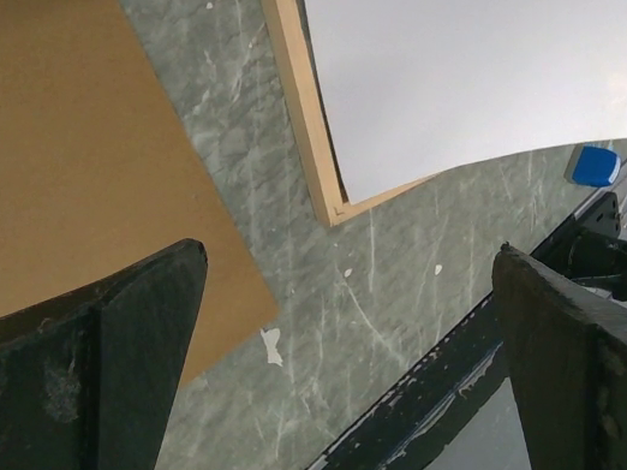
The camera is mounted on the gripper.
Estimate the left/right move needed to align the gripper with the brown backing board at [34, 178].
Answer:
Left by 7.0 in
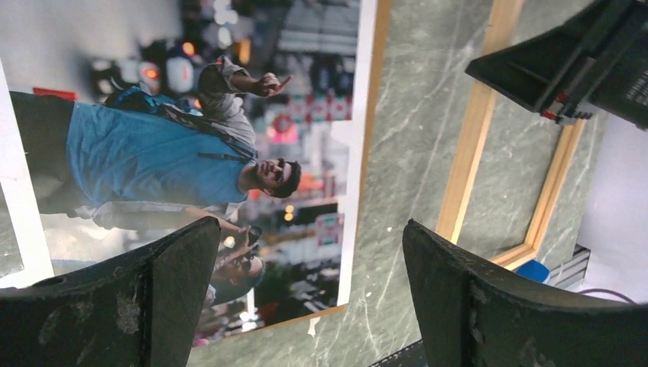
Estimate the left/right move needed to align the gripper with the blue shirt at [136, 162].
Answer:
Left by 5.7 in
